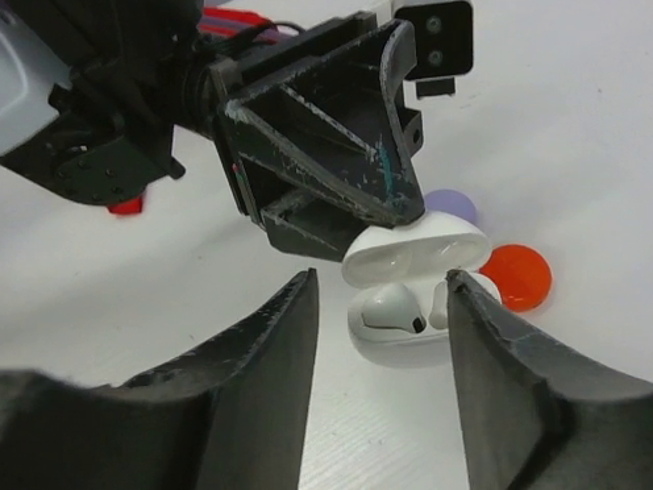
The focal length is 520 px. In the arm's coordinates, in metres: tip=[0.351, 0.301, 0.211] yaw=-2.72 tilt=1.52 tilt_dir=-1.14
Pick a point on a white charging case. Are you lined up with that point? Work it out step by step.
White charging case: pixel (410, 257)
Where the gripper would land if lowered straight down: (387, 297)
Offset right in the picture ~ 0.008 m
Offset up in the picture ~ 0.012 m
Picture right, in the arm's axes = (cos(yaw), sin(yaw)) = (cos(-2.72), sin(-2.72)) = (-0.912, -0.409)
Picture up, in the arm's axes = (-sin(yaw), cos(yaw)) = (0.409, -0.912)
Move = offset right * picture right + offset up * picture up = 0.008 * (-0.912, -0.409) + 0.012 * (0.409, -0.912) = (-0.002, -0.014) m
New position = tip + move = (0.351, 0.301) + (-0.002, -0.014) = (0.349, 0.287) m
Length of the move = sqrt((-0.002)**2 + (-0.014)**2) = 0.014 m
Lined up (within 0.02 m)? 0.014 < 0.02, so yes
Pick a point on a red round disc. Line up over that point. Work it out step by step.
Red round disc: pixel (515, 277)
Where the gripper would land if lowered straight down: (387, 297)
Offset right in the picture ~ 0.070 m
Offset up in the picture ~ 0.100 m
Picture right, in the arm's axes = (cos(yaw), sin(yaw)) = (cos(-2.72), sin(-2.72)) = (-0.912, -0.409)
Picture up, in the arm's axes = (-sin(yaw), cos(yaw)) = (0.409, -0.912)
Move = offset right * picture right + offset up * picture up = 0.070 * (-0.912, -0.409) + 0.100 * (0.409, -0.912) = (-0.023, -0.120) m
New position = tip + move = (0.351, 0.301) + (-0.023, -0.120) = (0.328, 0.181) m
Length of the move = sqrt((-0.023)**2 + (-0.120)**2) = 0.122 m
Lined up before moving (within 0.02 m)? 0.122 >= 0.02, so no
